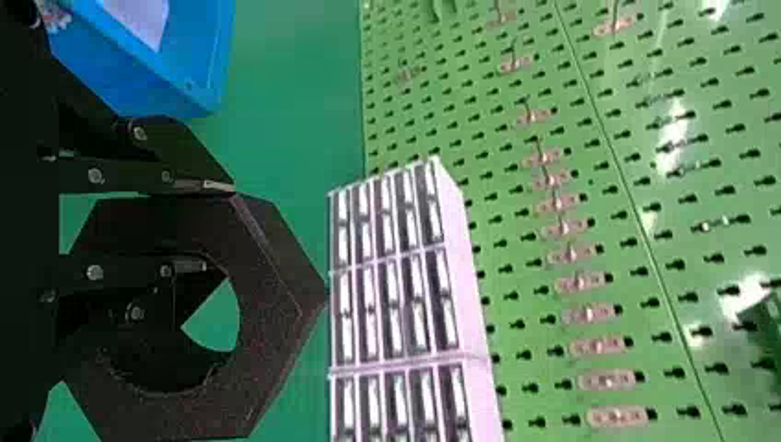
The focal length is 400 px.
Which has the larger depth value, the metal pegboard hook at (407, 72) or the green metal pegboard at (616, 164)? The metal pegboard hook.
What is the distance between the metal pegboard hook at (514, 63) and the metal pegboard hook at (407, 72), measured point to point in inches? Around 10.6 in.
